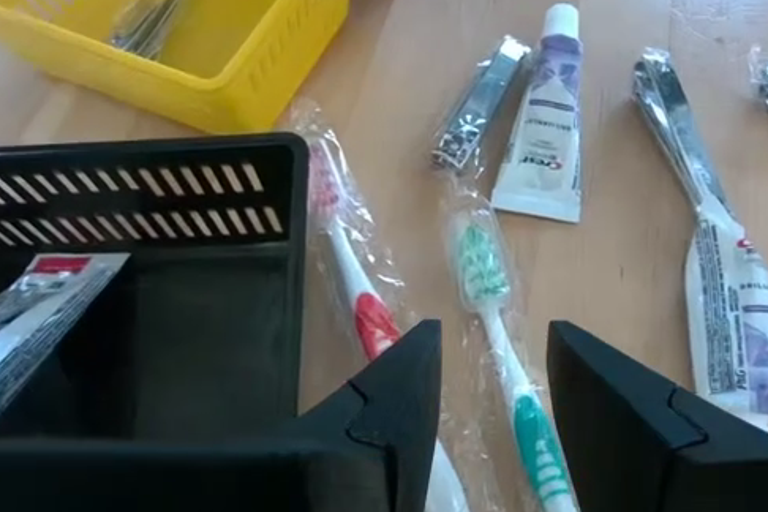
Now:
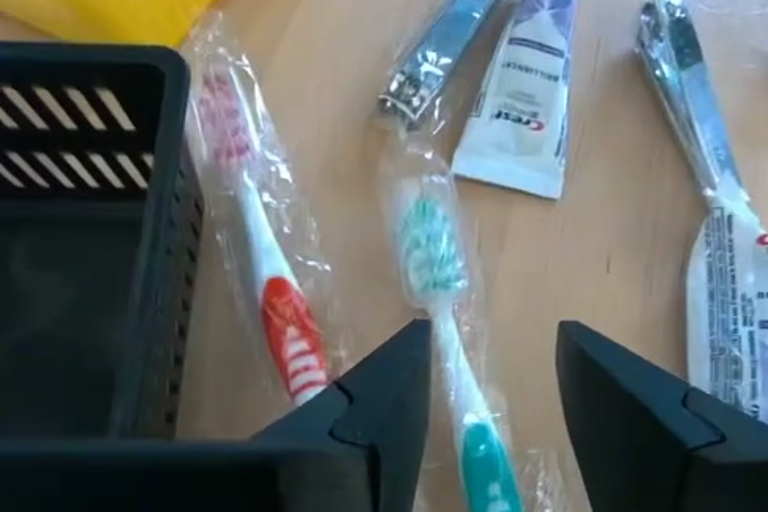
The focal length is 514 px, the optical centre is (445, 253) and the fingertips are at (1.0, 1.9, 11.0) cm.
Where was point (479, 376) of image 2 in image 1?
[522, 359]
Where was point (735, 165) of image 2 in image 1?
[720, 186]
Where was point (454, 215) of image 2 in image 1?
[496, 239]
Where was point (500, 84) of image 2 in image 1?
[524, 136]
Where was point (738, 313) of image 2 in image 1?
[726, 302]
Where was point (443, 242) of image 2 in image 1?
[489, 259]
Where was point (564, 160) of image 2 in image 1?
[580, 191]
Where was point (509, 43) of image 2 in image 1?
[530, 104]
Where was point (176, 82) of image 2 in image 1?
[301, 157]
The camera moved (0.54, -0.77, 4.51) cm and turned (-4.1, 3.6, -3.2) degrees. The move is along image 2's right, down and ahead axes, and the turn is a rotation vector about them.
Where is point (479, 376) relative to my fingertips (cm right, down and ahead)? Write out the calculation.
Match in image 1: (522, 359)
Lens distortion: small
Corrected for the turn = (522, 359) rotated by (4.1, -3.6, 3.2) degrees = (484, 324)
Disparity in y = 324 - 376 = -52 px
Pixels from centre = 324 - 253 = 71 px
Depth = (focal length * move down - pixels from centre * move ahead) / disparity = (514 * (-0.77) - 71 * 4.51) / (-52) = (-395.78 - 320.21) / (-52) = -715.99 / (-52) = 13.8 cm
Right of the camera = (x - centre x) * depth / focal length = (479 - 445) * 13.8 / 514 = 0.9 cm
Down from the camera = (y - centre y) * depth / focal length = (376 - 253) * 13.8 / 514 = 3.3 cm
Offset = (right, down, depth) - fingertips = (0.9, 3.3, 13.8) - (1.0, 1.9, 11.0) = (-0.1, 1.4, 2.8) cm
Between the fingers? no
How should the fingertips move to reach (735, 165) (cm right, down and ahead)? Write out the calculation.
Match in image 1: (720, 186)
Lens distortion: small
Corrected for the turn = (720, 186) rotated by (4.1, -3.6, 3.2) degrees = (687, 165)
Disparity in x = 687 - 735 = -48 px
Pixels from centre = 687 - 445 = 242 px
Depth = (focal length * move right - pixels from centre * move ahead) / disparity = (514 * 0.54 - 242 * 4.51) / (-48) = (277.56 - 1091.42) / (-48) = -813.86 / (-48) = 17.0 cm
Right of the camera = (x - centre x) * depth / focal length = (735 - 445) * 17.0 / 514 = 9.6 cm
Down from the camera = (y - centre y) * depth / focal length = (165 - 253) * 17.0 / 514 = -2.9 cm
Offset = (right, down, depth) - fingertips = (9.6, -2.9, 17.0) - (1.0, 1.9, 11.0) = (8.6, -4.8, 6.0) cm
Between the fingers? no
